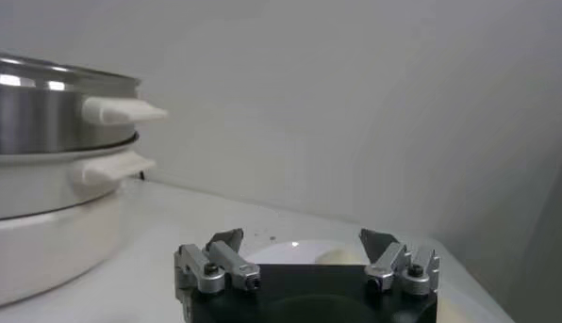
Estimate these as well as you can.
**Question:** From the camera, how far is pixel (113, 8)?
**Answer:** ~62.9 cm.

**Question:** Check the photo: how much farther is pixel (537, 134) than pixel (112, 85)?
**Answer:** ~23.8 cm.

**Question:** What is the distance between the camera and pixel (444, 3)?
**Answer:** ~52.5 cm.

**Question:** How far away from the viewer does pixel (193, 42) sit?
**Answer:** ~61.8 cm.

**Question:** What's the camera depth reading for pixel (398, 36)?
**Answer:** ~55.0 cm.

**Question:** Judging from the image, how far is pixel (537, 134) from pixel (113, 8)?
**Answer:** ~85.5 cm.

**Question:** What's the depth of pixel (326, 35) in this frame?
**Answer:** ~57.0 cm.

